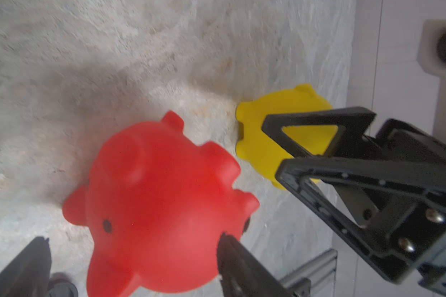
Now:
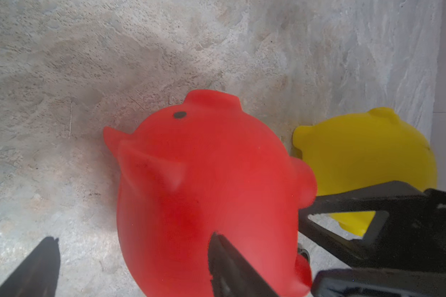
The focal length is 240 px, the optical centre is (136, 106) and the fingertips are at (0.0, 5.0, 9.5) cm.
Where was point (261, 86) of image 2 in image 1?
[208, 67]
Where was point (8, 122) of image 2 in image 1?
out of view
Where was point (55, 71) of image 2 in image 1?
[13, 54]
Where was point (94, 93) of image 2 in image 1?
[53, 75]
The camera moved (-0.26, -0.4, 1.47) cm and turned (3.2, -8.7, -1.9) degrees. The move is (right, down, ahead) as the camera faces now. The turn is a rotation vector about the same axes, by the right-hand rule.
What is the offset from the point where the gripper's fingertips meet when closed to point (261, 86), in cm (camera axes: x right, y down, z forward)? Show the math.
In image 1: (208, 67)
Lens distortion: small, but non-square pixels can throw off triangulation
Depth by eye: about 25.3 cm
Right of the camera = (x - centre x) * depth / focal length = (261 - 136) * 25.3 / 240 = 13.2 cm
Down from the camera = (y - centre y) * depth / focal length = (86 - 106) * 25.3 / 240 = -2.1 cm
Offset = (right, down, depth) - fingertips = (13.2, -2.1, 25.3) - (0.0, 5.0, 9.5) = (13.2, -7.1, 15.8) cm
Between the fingers? no
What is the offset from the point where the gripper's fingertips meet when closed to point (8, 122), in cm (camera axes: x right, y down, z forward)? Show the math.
In image 1: out of view, so can't triangulate
Depth by eye: about 14.5 cm
Right of the camera = (x - centre x) * depth / focal length = (8 - 136) * 14.5 / 240 = -7.7 cm
Down from the camera = (y - centre y) * depth / focal length = (122 - 106) * 14.5 / 240 = 1.0 cm
Offset = (right, down, depth) - fingertips = (-7.7, 1.0, 14.5) - (0.0, 5.0, 9.5) = (-7.7, -4.0, 5.0) cm
Between the fingers? no
